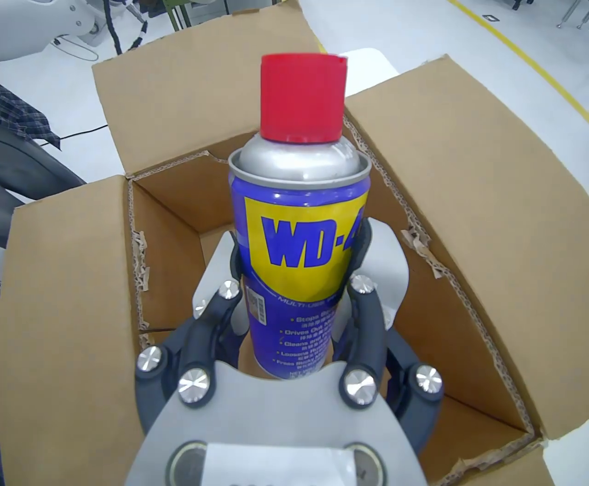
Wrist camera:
### Compare the depth of pixel (327,274) and pixel (300,163); which is closer to the camera?
pixel (300,163)

### Compare the depth of pixel (198,248) and pixel (373,43); which is closer to the camera?
pixel (198,248)

### Compare the depth of pixel (308,73) and pixel (492,94); which is closer to the camera?
pixel (308,73)

### Range to pixel (488,409), in millimetres? Just the number.
145

